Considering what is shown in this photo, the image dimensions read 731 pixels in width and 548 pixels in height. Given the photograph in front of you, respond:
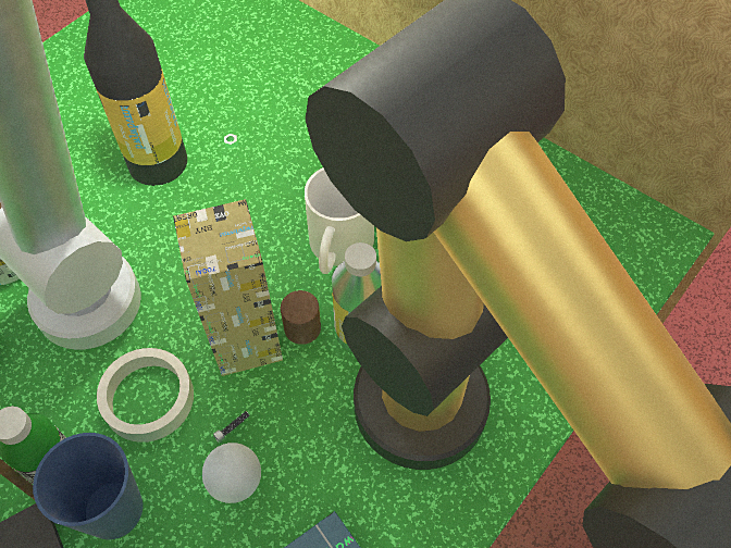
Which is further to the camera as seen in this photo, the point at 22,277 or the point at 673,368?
the point at 22,277

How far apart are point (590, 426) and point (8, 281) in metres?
0.692

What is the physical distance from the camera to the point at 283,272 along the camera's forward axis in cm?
90.9

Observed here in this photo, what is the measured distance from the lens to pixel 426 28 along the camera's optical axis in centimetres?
44.2

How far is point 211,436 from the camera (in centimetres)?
80.5

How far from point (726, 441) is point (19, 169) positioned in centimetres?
56.9

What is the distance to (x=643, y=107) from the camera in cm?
87.9

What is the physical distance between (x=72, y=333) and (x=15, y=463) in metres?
0.176

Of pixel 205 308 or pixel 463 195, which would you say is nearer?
pixel 463 195

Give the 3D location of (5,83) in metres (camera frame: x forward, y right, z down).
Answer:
(0.588, -0.273, -0.145)

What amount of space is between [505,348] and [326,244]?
0.739 feet

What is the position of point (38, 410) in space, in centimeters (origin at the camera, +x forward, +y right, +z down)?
(81.9, -34.5, 14.4)

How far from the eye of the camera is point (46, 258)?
2.418 feet

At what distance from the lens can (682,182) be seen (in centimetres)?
91.7

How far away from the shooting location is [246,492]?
0.738 m

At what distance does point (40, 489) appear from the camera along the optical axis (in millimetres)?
678

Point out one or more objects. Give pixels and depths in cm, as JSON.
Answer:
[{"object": "mug", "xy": [332, 227], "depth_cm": 84.6}]
